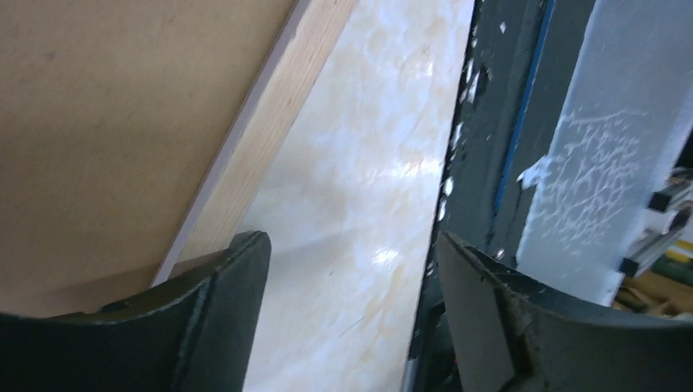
[request] how far away is the surface at (27, 20) from the camera in this shot
[metres] A rough figure will do. Tell me briefly.
[reply] Looks like 0.09 meters.
[request] how far away is the surface at (395, 109) from the camera in this shot
[metres] A rough figure will do. Tell me briefly.
[reply] Looks like 0.17 meters.
[request] how far away is the surface at (470, 34) from the camera in this shot
[metres] A rough figure will do. Tell me briefly.
[reply] Looks like 0.19 meters.
[request] how far away is the surface at (574, 118) from the camera in this shot
[metres] A rough figure will do. Tell me briefly.
[reply] Looks like 0.28 meters.
[request] how far away is the surface at (283, 46) from the camera in this shot
[metres] A rough figure will do. Tell me briefly.
[reply] Looks like 0.13 meters.
